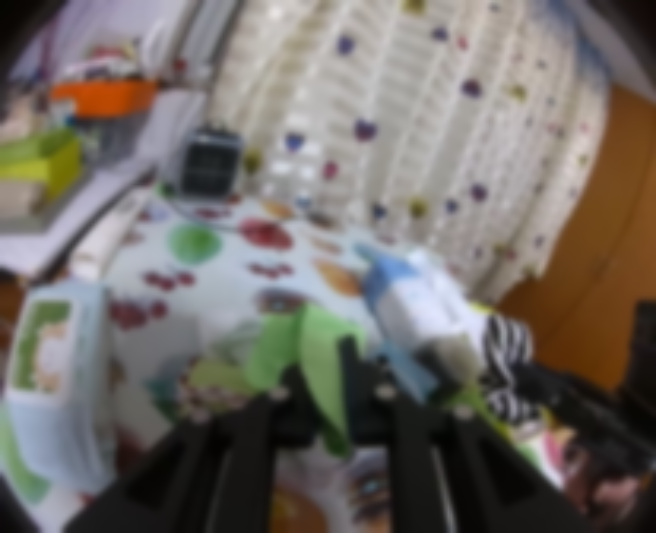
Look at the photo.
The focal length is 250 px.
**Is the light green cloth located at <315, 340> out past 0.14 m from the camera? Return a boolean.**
False

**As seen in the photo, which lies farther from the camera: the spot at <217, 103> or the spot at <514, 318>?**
The spot at <514, 318>

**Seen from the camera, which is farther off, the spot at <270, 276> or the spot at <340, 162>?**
The spot at <340, 162>

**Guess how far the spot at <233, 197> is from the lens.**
Approximately 0.472 m

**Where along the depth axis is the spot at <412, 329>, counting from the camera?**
Approximately 0.275 m

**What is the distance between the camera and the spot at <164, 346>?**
Approximately 0.193 m

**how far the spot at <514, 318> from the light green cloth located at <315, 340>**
Approximately 1.197 m

